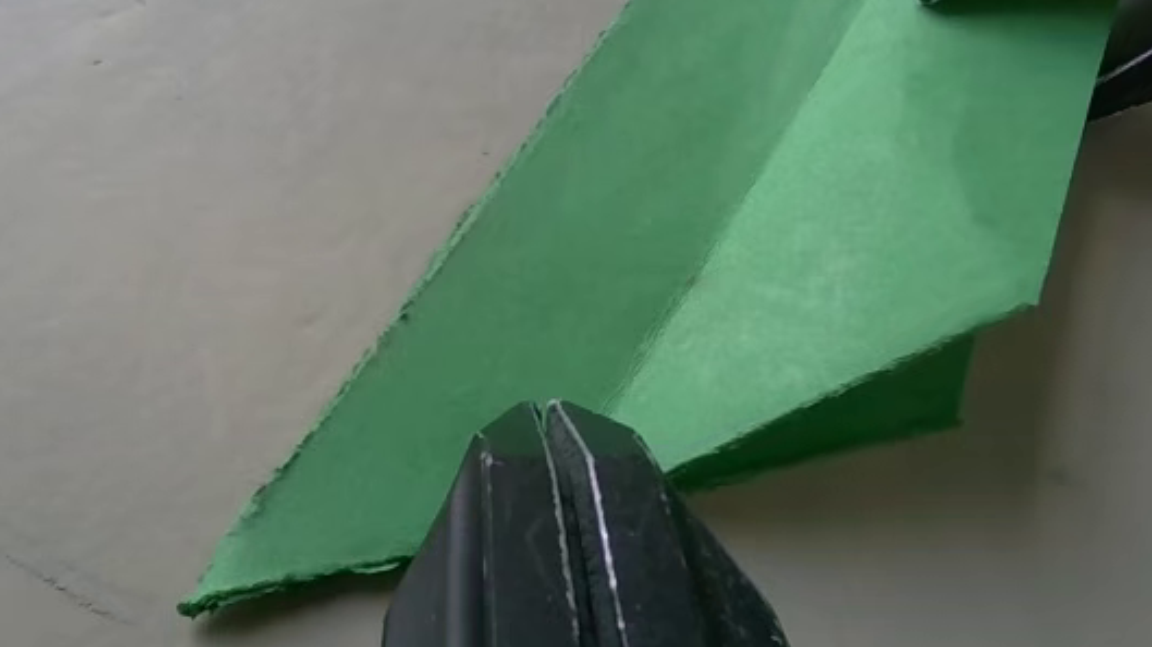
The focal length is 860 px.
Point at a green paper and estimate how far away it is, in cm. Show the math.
Pixel: (745, 247)
Opposite edges: (496, 180), (847, 446)
Apparent size = √((847 − 496)² + (446 − 180)²) = 440 px
True size ≈ 6.2 cm
Distance from the camera = focal length × true size / apparent size = 860 × 6.2 / 440 = 12.1 cm
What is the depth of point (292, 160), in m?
0.129
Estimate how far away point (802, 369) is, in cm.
10.5
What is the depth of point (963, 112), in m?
0.124
